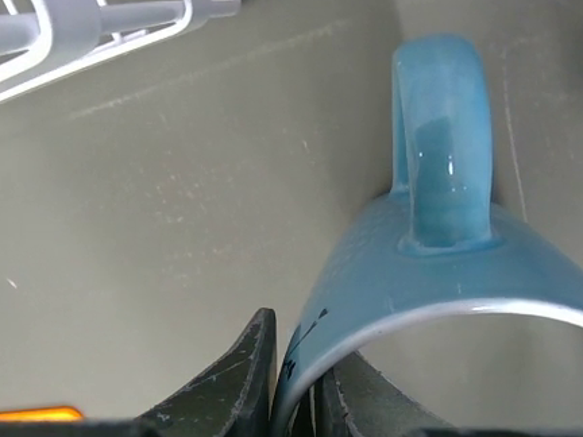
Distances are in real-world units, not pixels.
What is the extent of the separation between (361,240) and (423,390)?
11.0 centimetres

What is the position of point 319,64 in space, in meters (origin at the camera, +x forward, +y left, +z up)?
(0.179, -0.009, 0.051)

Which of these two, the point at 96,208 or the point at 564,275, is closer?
the point at 564,275

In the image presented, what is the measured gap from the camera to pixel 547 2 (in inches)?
6.18

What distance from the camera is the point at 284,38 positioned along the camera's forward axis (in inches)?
7.04

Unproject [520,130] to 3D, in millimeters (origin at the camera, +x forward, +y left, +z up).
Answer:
(172, -75, 29)

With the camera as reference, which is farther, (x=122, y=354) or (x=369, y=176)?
(x=122, y=354)

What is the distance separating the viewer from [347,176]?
0.629 feet

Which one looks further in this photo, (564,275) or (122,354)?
(122,354)

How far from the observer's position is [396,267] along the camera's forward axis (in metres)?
0.10

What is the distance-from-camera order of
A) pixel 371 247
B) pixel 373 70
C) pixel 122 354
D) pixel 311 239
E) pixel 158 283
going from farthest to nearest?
pixel 122 354, pixel 158 283, pixel 311 239, pixel 373 70, pixel 371 247

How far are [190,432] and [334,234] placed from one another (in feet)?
0.45

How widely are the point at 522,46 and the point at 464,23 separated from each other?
0.02 m

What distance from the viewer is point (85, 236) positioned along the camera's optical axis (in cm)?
22.9

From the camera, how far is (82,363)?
0.26 meters

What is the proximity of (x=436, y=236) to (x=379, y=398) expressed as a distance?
0.114 feet

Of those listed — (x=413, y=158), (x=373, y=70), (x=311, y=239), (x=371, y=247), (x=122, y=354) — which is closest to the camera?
(x=413, y=158)

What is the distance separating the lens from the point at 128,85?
0.20 meters

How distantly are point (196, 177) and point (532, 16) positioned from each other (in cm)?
12.7

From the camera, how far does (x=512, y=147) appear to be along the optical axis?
0.574 feet

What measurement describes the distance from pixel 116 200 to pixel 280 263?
7.1cm

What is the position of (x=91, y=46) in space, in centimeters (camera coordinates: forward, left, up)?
(8.8, 3.2, 2.8)

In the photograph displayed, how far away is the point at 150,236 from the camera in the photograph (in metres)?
0.22
